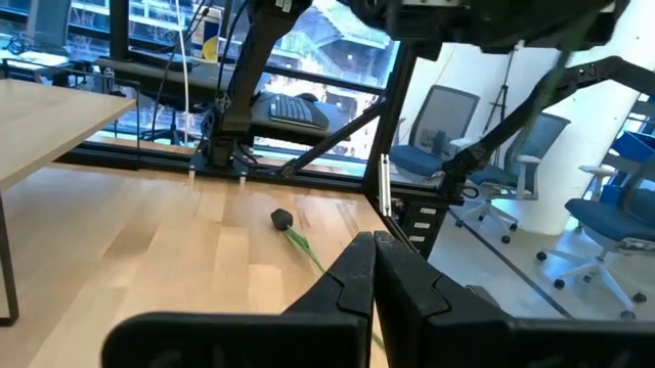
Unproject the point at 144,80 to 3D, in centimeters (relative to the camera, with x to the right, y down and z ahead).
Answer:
(-55.8, -32.2, 98.6)

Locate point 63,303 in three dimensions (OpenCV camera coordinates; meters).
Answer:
(-0.288, 0.125, 0.354)

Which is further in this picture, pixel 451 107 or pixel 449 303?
pixel 451 107

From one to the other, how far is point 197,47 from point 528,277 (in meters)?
2.490

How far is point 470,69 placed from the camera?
3045 mm

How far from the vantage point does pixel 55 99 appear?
0.511 m

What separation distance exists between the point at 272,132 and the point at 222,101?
0.380m

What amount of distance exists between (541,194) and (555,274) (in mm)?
752

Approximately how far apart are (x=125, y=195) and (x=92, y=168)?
0.135 metres

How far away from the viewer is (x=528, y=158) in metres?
2.553

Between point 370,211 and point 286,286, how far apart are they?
34.6 cm

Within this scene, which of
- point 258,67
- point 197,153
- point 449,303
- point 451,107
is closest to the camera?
point 449,303

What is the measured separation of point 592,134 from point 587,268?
1077 millimetres

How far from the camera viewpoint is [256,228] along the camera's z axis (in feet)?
1.901

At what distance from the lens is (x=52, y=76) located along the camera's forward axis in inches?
63.81

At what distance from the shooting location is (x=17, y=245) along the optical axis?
415 millimetres

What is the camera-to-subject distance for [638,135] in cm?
282.1

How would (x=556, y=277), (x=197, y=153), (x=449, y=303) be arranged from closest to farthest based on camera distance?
(x=449, y=303), (x=197, y=153), (x=556, y=277)

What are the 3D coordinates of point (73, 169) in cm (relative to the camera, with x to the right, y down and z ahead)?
(-49.0, -3.5, 62.3)

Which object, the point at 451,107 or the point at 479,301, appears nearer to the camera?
the point at 479,301

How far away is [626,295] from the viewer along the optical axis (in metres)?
2.227

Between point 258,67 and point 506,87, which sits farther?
point 506,87

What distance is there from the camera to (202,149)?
0.769 meters
